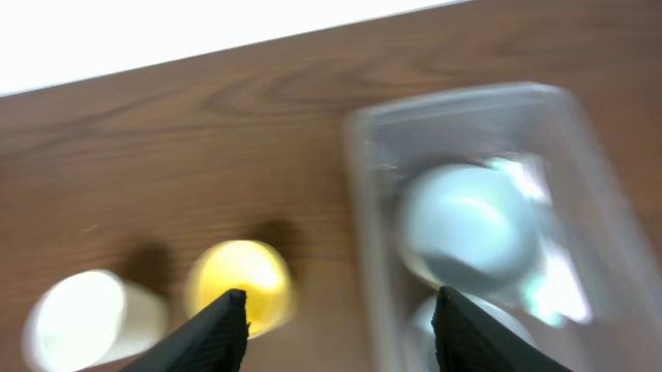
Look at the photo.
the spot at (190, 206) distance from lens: 0.400 m.
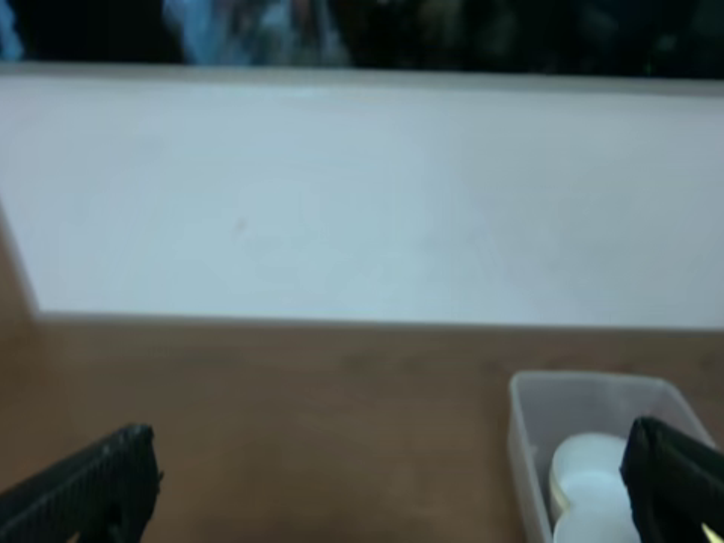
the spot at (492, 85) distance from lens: 0.607 m.
